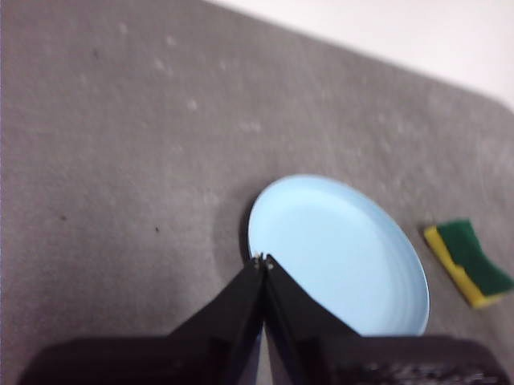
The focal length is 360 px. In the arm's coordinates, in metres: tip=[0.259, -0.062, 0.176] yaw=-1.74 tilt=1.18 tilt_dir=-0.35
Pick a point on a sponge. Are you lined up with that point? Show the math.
Sponge: at (470, 261)
Going straight down, the gripper lands: below the picture
Offset right in the picture ≈ 0.328 m
Offset up in the picture ≈ 0.175 m
Picture right, in the arm's axes = (cos(yaw), sin(yaw)) = (cos(-1.74), sin(-1.74)) = (-0.168, -0.986)
Picture up, in the arm's axes = (-sin(yaw), cos(yaw)) = (0.986, -0.168)
Move = offset right * picture right + offset up * picture up = 0.328 * (-0.168, -0.986) + 0.175 * (0.986, -0.168) = (0.117, -0.353) m
Target = tip + move = (0.259, -0.062) + (0.117, -0.353) = (0.376, -0.415) m
Length of the move = sqrt(0.117^2 + (-0.353)^2) = 0.372 m
Lined up (within 0.02 m)? 0.372 >= 0.02, so no
